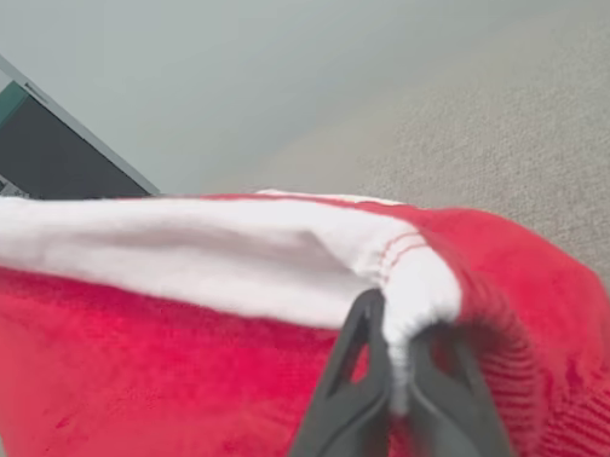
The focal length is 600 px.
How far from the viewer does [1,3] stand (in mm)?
780

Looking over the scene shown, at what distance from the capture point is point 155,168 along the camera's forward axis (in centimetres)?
94.5

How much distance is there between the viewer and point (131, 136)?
0.904m

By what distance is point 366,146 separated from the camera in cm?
40.5

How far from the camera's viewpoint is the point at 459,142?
31.2 centimetres

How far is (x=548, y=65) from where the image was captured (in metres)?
0.299

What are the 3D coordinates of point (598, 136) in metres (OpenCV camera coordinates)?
(0.119, -0.038, 0.229)

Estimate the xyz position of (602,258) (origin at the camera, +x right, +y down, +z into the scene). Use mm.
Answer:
(99, 10, 187)

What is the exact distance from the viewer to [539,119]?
0.270 metres

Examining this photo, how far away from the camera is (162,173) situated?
3.115 feet

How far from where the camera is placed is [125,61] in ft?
2.650

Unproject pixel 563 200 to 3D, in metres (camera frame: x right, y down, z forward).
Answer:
(0.099, -0.011, 0.219)
